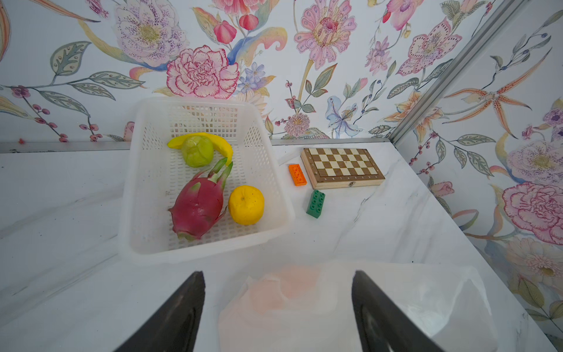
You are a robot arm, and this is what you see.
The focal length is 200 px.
(1) In three-dimensional space, how far apart are the banana at x=222, y=146 and the green brick at x=316, y=203?
a: 18 centimeters
b: 27 centimeters
Solution: b: 27 centimeters
(2) In three-dimensional space, how far apart are the yellow fruit at x=246, y=204 and the chessboard at x=342, y=166?
a: 15 centimeters
b: 33 centimeters
Solution: b: 33 centimeters
(3) In three-dimensional space, how far apart are the green fruit at x=198, y=150 and the dragon fruit at x=198, y=207?
a: 15 centimeters
b: 4 centimeters
c: 7 centimeters
d: 2 centimeters
Solution: a: 15 centimeters
